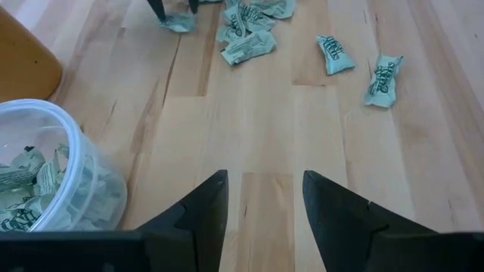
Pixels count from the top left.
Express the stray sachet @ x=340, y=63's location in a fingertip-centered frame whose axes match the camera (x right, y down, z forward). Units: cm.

[8.6, -9.4, 13.4]

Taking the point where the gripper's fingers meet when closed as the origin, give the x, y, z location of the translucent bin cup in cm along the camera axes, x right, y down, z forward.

[-10.8, 2.4, 4.1]

